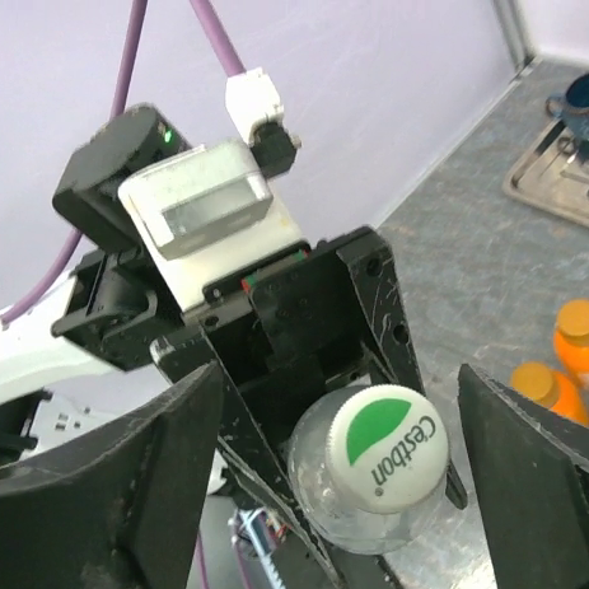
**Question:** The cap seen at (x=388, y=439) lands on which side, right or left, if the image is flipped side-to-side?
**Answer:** Left.

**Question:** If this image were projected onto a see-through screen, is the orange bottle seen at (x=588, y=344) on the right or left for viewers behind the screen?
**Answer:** Left.

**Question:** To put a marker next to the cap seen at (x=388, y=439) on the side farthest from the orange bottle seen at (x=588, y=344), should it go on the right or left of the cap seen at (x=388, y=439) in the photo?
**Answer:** Left.

